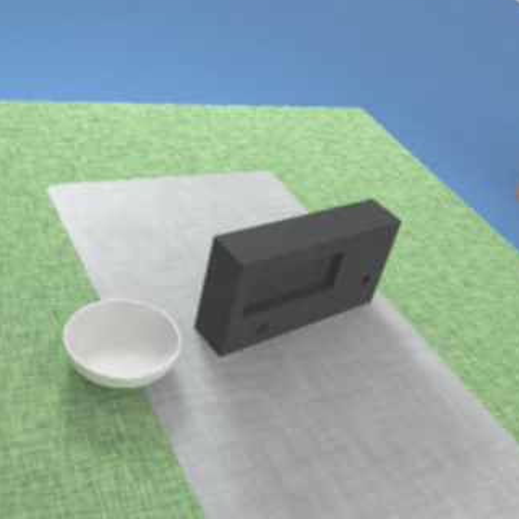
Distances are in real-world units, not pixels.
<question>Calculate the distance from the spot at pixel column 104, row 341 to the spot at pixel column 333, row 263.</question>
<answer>8.1 inches</answer>
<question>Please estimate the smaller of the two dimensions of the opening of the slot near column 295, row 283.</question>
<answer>1.6 inches</answer>
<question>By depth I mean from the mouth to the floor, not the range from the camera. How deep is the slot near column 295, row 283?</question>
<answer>0.4 inches</answer>
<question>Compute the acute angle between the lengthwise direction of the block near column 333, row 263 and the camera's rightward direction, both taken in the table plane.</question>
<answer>37 degrees</answer>
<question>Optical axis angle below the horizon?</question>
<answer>35 degrees</answer>
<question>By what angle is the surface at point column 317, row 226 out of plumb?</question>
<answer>90 degrees</answer>
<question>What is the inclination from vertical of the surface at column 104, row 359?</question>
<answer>90 degrees</answer>
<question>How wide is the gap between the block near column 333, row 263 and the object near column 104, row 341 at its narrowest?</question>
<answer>1.2 inches</answer>
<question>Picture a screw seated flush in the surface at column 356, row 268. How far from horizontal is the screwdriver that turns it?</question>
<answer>0 degrees</answer>
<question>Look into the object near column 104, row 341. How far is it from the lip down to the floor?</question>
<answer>0.8 inches</answer>
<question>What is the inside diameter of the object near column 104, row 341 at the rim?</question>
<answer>3.3 inches</answer>
